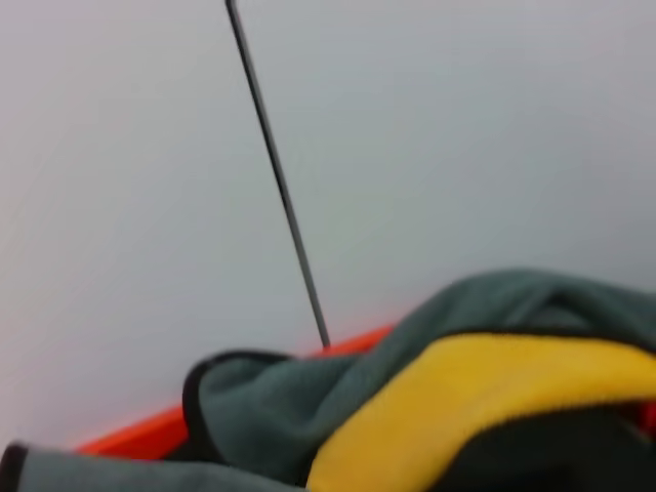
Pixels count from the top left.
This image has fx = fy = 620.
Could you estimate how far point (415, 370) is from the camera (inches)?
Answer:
11.3 inches
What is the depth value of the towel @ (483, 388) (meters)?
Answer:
0.267 meters
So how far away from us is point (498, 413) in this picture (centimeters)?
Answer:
25.4 centimeters
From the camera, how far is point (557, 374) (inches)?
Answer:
10.3 inches
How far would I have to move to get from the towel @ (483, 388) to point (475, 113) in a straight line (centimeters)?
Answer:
13.9 centimeters
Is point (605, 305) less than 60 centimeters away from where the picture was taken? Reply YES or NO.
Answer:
YES
